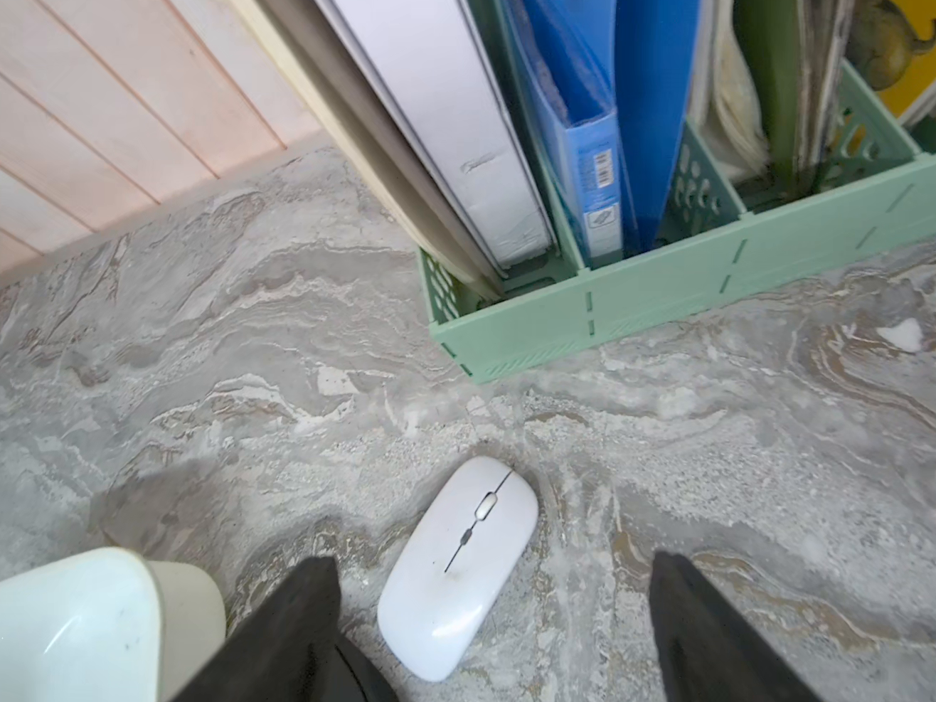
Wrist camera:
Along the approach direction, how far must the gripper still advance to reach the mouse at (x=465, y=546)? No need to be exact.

12 cm.

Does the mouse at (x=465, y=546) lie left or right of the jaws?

Left.

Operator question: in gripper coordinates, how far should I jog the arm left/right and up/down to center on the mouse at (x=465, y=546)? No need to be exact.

Left by 2 cm, down by 14 cm.

